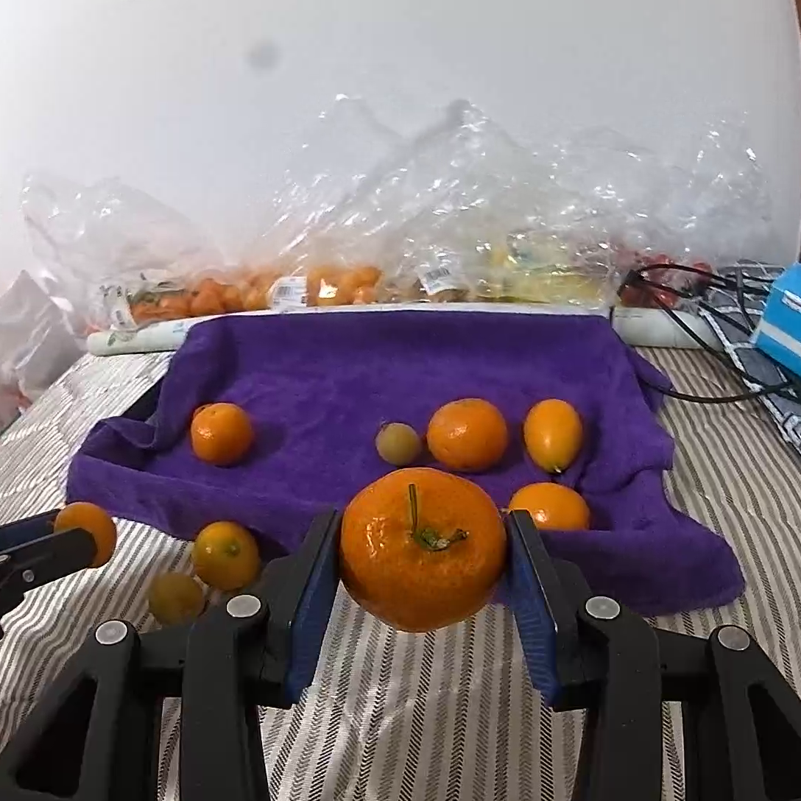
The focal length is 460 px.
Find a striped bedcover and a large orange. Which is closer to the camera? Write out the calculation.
Striped bedcover: pixel (420, 746), depth ≈ 13.1 cm
Large orange: pixel (424, 547), depth ≈ 9.6 cm
Comparison: 9.6 < 13.1
Answer: large orange
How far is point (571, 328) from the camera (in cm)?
31.6
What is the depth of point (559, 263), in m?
0.335
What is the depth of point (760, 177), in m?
0.341
